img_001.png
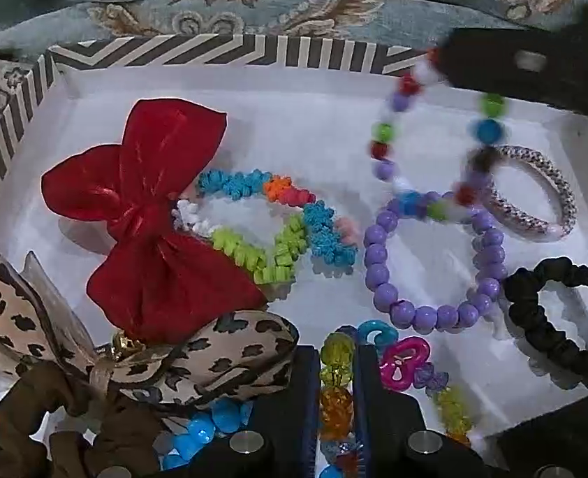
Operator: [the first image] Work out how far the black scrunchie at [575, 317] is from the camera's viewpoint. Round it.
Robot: 16 cm
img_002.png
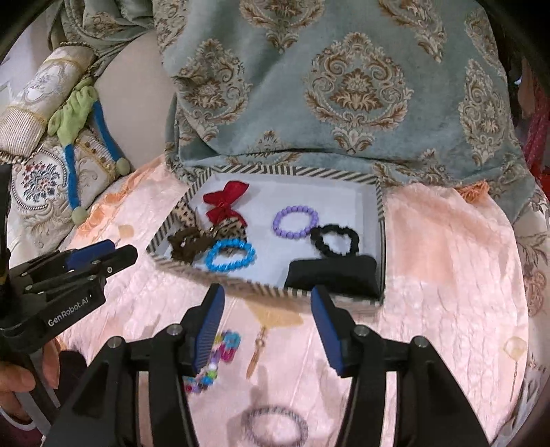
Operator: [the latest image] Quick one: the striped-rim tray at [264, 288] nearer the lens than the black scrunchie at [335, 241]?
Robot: yes
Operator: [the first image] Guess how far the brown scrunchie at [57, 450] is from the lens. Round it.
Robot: 11 cm
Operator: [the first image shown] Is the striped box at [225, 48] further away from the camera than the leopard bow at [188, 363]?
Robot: yes
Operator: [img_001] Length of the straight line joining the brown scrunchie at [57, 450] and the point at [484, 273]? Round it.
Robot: 18 cm
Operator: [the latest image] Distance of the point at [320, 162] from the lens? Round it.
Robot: 37 cm
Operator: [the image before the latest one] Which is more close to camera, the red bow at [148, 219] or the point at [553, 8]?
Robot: the red bow at [148, 219]
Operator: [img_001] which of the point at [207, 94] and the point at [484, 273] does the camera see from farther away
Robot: the point at [207, 94]
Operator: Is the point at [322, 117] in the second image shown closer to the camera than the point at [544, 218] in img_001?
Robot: no
